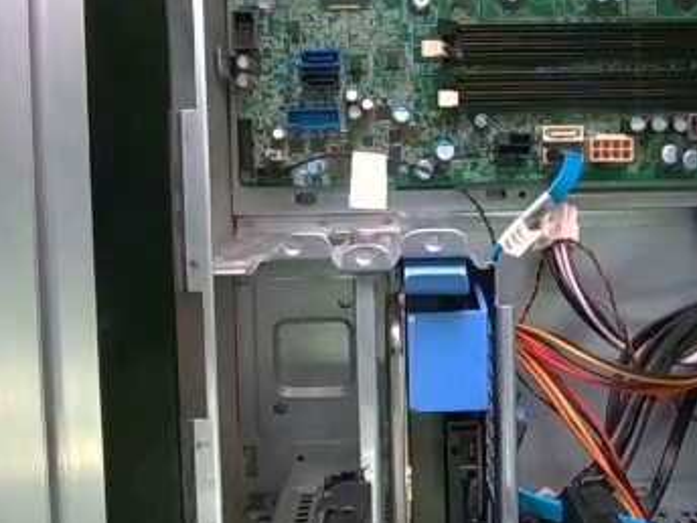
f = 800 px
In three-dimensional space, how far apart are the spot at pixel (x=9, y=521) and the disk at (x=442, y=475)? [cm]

~25.4 centimeters

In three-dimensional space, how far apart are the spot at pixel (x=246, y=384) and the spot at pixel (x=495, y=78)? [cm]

~17.5 centimeters

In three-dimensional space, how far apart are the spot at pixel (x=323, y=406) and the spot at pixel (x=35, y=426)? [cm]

~13.2 centimeters

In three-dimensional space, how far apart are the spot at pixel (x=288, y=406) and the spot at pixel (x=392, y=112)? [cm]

~14.0 centimeters

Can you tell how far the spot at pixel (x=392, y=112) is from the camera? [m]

~0.338 meters

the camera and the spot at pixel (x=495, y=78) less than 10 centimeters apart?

no

